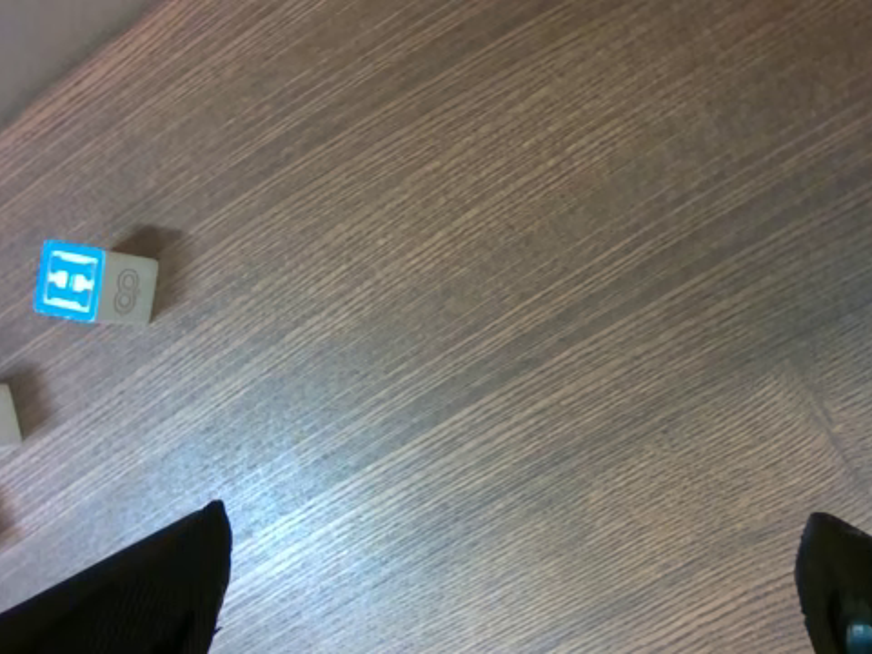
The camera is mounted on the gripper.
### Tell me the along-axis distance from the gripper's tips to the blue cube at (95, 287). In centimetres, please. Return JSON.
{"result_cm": 15.1}

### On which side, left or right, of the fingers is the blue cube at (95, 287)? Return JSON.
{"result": "left"}

